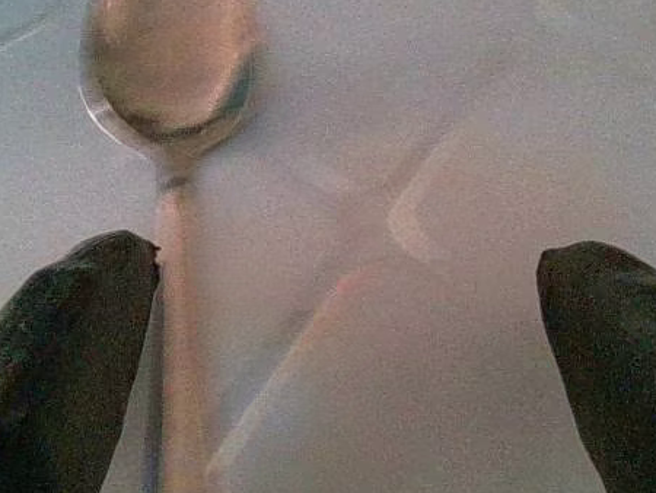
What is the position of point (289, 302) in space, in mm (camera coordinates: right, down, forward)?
(-7, 10, 110)

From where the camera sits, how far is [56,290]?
7.2 centimetres

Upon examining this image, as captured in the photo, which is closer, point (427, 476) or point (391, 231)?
point (427, 476)

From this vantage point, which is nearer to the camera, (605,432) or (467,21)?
(605,432)

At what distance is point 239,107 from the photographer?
13.4cm

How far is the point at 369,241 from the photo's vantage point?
0.122 metres

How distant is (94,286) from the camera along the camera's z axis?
0.251 feet

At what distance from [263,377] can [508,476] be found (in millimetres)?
42

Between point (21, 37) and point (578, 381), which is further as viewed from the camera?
point (21, 37)

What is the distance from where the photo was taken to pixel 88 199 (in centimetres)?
11.6

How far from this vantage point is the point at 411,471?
0.096 meters

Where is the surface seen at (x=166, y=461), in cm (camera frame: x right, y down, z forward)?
(-2.5, 3.3, 9.1)

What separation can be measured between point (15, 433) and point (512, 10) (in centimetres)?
17.7

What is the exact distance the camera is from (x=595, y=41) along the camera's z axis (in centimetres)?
17.8

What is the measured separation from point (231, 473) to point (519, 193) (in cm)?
8.8

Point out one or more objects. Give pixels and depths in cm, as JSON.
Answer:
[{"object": "polished steel spoon", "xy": [169, 69], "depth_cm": 12.2}]

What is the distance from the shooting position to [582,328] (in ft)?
0.283
